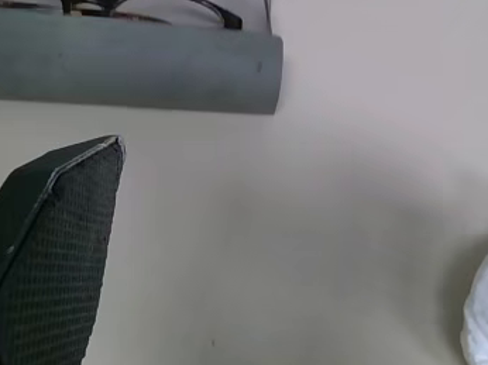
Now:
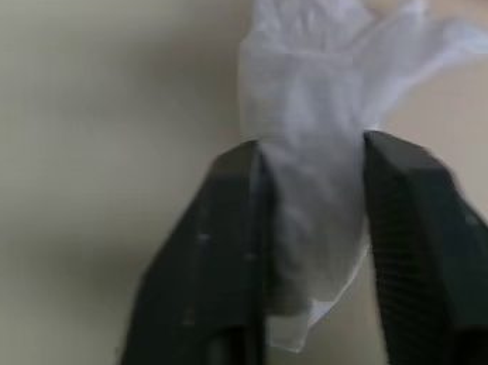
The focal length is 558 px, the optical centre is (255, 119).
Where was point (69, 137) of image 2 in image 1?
[392, 234]
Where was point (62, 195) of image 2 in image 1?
[390, 270]
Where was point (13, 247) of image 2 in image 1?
[361, 295]
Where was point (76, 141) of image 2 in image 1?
[396, 237]
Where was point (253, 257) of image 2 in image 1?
on the gripper
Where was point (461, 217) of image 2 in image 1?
on the gripper
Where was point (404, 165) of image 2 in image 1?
on the gripper
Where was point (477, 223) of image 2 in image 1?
on the gripper
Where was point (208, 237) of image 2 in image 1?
on the gripper
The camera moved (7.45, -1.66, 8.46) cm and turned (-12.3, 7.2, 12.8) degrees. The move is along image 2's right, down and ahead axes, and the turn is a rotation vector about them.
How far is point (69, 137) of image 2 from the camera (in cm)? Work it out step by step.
In image 1: (392, 234)
Lens distortion: small
Corrected for the turn = (392, 234) rotated by (12.3, -7.2, -12.8) degrees = (326, 88)
Parallax in x = 326 - 69 = 257 px
Pixels from centre = 326 - 255 = 71 px
Depth = (focal length × move right - pixels from centre × move ahead) / parallax = (558 × 7.45 - 71 × 8.46) / 257 = (4157.1 - 600.66) / 257 = 3556.44 / 257 = 13.8 cm
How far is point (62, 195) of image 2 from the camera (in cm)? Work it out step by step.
In image 1: (390, 270)
Lens distortion: small
Corrected for the turn = (390, 270) rotated by (12.3, -7.2, -12.8) degrees = (331, 121)
Parallax in x = 331 - 62 = 269 px
Pixels from centre = 331 - 255 = 76 px
Depth = (focal length × move right - pixels from centre × move ahead) / parallax = (558 × 7.45 - 76 × 8.46) / 269 = (4157.1 - 642.96) / 269 = 3514.14 / 269 = 13.1 cm
